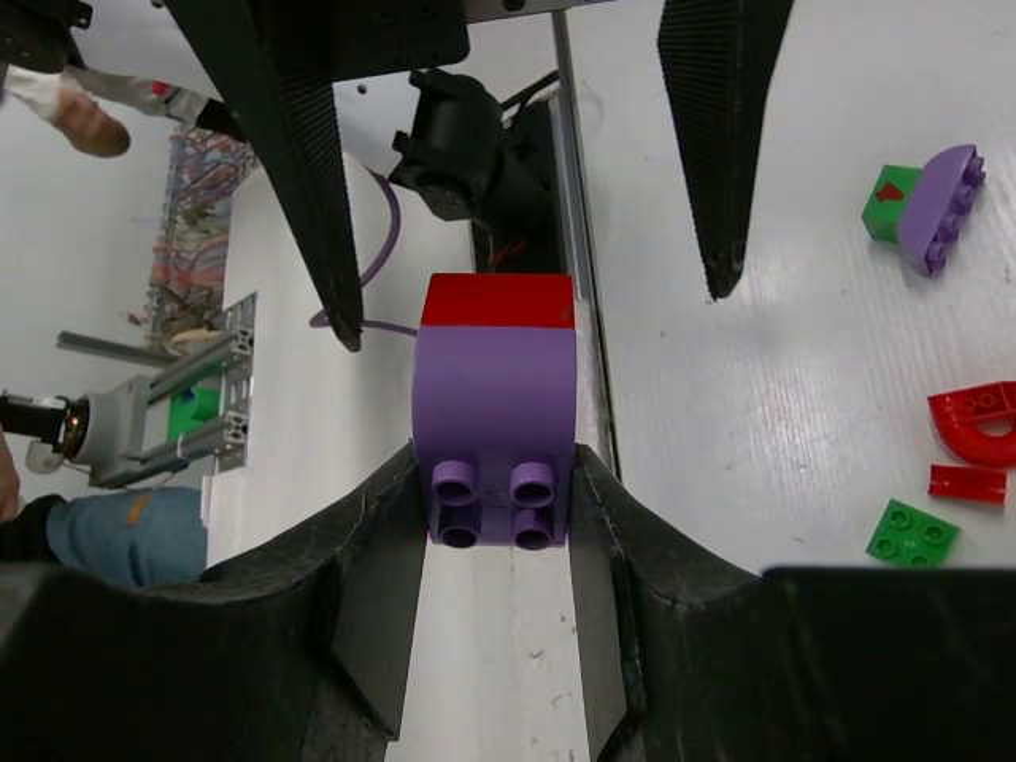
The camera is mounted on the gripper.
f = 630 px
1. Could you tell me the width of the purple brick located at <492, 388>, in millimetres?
31 millimetres.
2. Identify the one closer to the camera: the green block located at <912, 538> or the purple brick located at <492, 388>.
The purple brick.
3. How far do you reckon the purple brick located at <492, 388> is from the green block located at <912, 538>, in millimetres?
286 millimetres.
